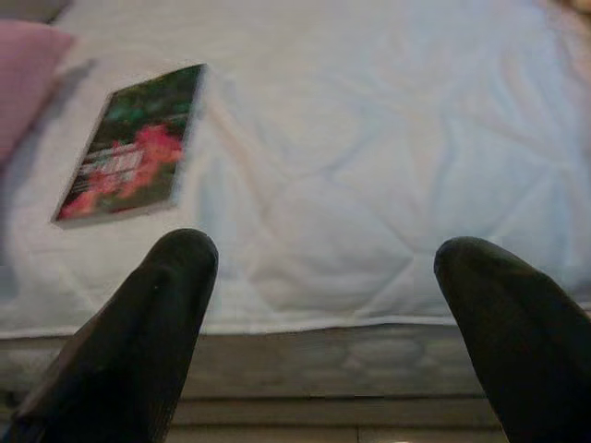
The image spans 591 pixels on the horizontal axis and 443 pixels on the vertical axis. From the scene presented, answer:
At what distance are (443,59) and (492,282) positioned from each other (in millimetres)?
314

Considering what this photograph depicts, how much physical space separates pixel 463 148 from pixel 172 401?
273mm

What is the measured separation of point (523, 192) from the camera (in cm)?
26.1

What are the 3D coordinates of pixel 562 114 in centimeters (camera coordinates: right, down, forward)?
(19.1, -7.8, 26.8)

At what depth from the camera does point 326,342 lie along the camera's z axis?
0.352 metres

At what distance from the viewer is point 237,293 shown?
1.040 ft

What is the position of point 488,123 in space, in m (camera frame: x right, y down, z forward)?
(0.146, -0.076, 0.285)

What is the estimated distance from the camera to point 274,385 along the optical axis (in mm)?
471

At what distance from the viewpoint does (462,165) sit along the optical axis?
0.279m

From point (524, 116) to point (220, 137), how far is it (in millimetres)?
263

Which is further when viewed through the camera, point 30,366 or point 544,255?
point 30,366

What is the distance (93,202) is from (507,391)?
1.293 ft

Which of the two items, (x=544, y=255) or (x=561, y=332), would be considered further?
(x=544, y=255)

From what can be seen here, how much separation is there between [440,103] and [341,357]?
0.831ft

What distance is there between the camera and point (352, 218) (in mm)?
295

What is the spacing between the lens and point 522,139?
0.271 m

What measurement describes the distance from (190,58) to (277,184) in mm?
265

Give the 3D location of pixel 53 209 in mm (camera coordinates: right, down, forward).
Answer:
(-258, -15, 399)

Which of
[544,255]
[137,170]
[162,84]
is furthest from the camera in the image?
[162,84]

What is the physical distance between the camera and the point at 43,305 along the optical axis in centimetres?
37.9

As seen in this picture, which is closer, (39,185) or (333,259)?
(333,259)

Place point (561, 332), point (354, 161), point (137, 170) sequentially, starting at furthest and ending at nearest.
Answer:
point (137, 170)
point (354, 161)
point (561, 332)

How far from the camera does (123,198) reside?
367 mm
